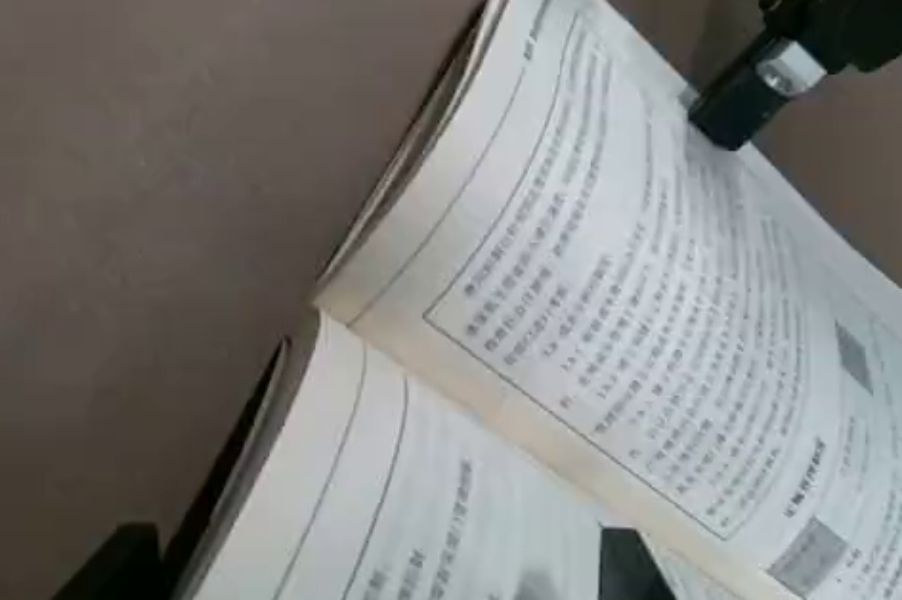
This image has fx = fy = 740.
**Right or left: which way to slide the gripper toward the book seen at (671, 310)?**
Pretty sure it's right.

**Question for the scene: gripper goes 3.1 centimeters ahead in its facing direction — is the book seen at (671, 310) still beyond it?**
Yes.

